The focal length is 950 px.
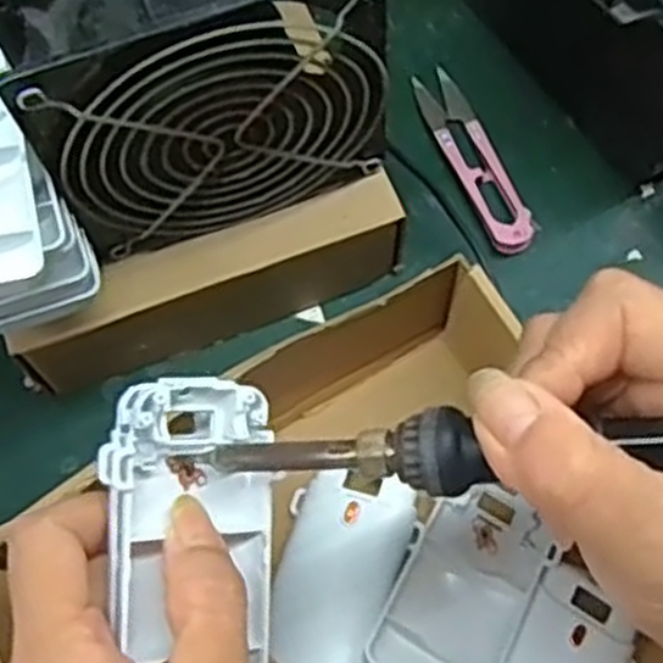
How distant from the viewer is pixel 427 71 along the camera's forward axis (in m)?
0.47

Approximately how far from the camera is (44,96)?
0.27 metres

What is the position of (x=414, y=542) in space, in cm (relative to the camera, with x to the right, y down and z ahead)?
(3.2, 8.0, 36.7)

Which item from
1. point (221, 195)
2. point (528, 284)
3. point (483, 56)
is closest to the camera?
point (221, 195)

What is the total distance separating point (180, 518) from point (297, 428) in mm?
126

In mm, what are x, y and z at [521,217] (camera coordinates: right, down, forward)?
(85, -51, 427)

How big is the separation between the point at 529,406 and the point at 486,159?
23.7cm

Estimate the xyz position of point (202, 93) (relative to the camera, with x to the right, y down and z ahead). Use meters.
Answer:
(-0.041, -0.076, 0.300)

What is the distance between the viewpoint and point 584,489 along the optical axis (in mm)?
220

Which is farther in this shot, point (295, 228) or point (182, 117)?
point (295, 228)

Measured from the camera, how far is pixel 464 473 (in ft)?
0.80

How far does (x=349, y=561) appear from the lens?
35.7cm

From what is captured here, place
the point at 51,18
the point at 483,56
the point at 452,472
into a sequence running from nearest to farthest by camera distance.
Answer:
the point at 452,472 → the point at 51,18 → the point at 483,56

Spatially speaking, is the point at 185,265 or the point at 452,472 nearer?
the point at 452,472

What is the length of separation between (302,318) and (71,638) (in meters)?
0.20

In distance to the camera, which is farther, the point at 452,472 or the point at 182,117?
the point at 182,117

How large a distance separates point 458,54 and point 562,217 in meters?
0.10

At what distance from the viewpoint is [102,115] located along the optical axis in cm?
28.9

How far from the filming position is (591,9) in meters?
0.40

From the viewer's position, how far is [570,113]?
0.45 metres

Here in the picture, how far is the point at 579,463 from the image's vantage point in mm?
221

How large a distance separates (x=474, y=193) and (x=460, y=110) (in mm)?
48

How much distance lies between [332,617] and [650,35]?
0.25 metres
